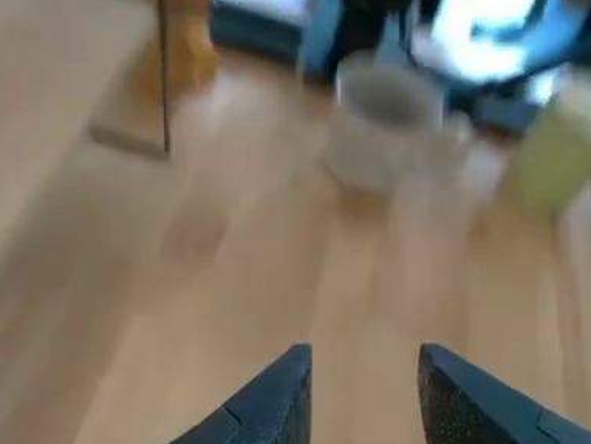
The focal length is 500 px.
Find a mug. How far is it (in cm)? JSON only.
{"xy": [393, 140], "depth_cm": 45.1}
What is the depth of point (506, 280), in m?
0.508
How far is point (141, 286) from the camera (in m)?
0.418
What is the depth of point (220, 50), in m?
0.602
